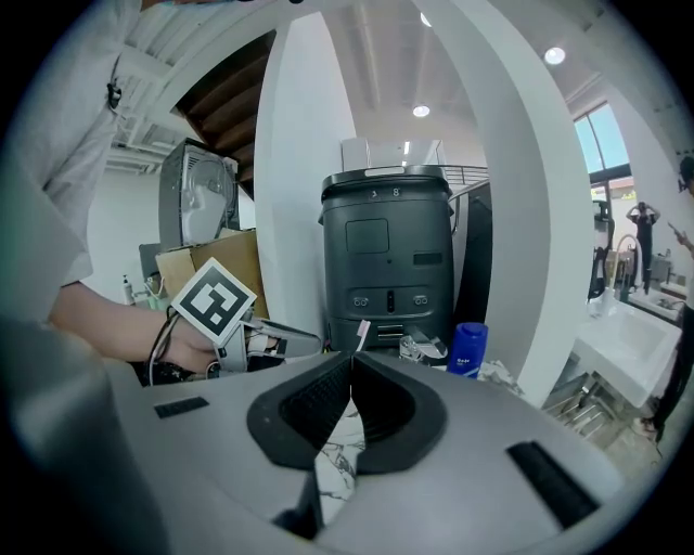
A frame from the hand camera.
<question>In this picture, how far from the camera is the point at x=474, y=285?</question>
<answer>67.7 centimetres.</answer>
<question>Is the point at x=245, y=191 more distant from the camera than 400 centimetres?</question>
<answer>No.</answer>
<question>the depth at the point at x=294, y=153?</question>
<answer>66.6 centimetres.</answer>
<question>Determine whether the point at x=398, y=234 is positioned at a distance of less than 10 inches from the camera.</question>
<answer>No.</answer>
